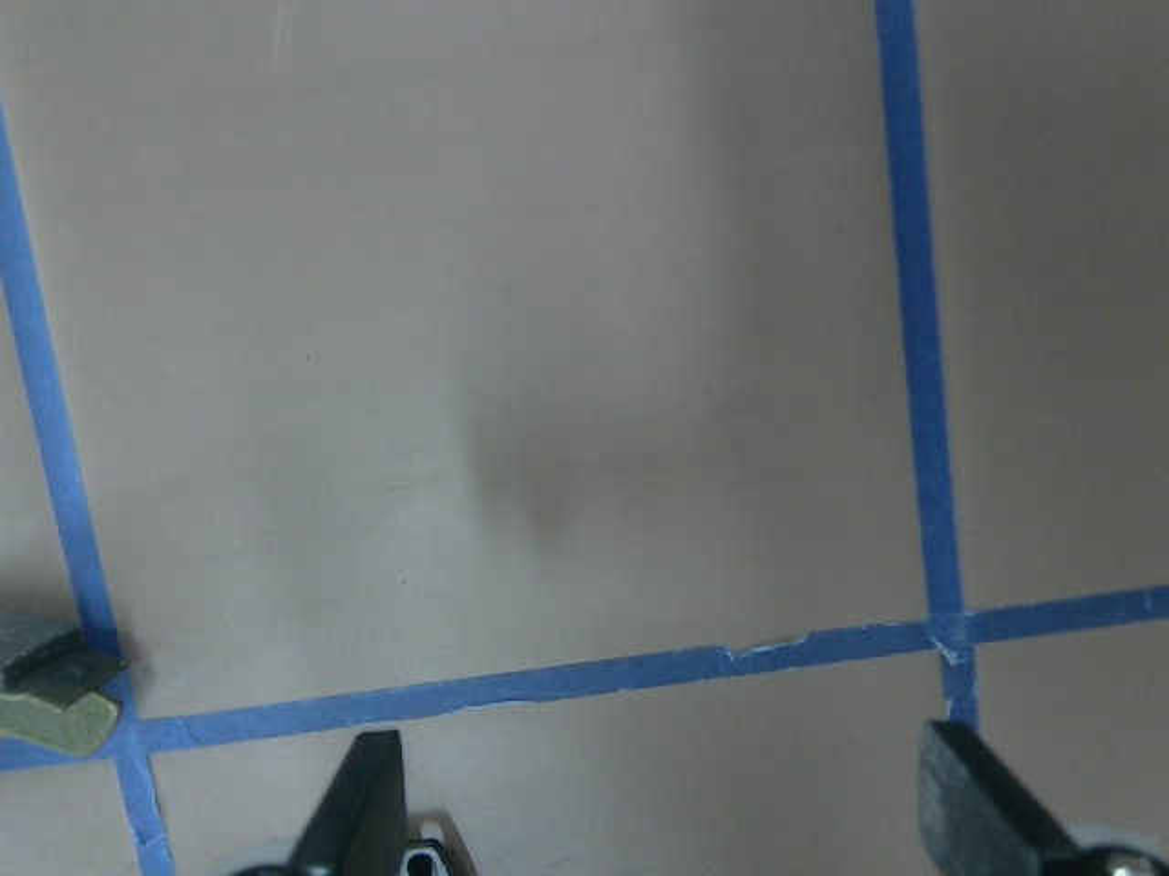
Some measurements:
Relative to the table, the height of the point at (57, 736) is 0.017 metres.
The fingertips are 0.079 metres off the table.
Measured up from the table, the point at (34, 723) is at 0.018 metres.
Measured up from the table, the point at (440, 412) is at 0.000 metres.
